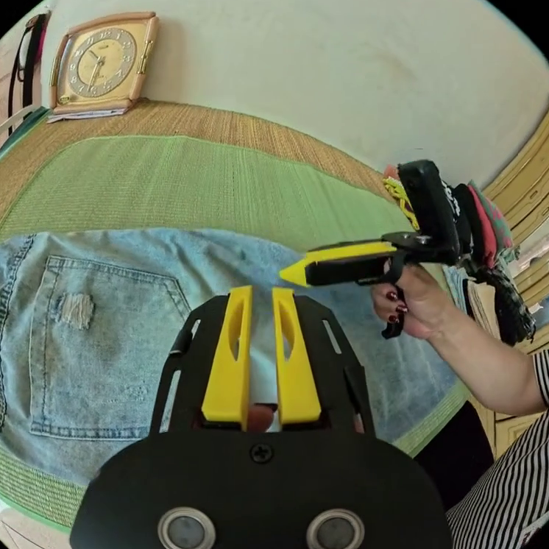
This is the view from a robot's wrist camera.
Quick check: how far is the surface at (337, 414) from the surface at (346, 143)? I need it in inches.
It's about 41.7 inches.
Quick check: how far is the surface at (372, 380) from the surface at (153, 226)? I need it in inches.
It's about 16.7 inches.
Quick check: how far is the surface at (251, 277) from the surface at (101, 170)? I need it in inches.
It's about 15.5 inches.
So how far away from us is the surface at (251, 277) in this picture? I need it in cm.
Around 29.2 centimetres.
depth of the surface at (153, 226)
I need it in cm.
It's roughly 29.6 centimetres from the lens.
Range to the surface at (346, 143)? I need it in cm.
83.1 centimetres from the camera.
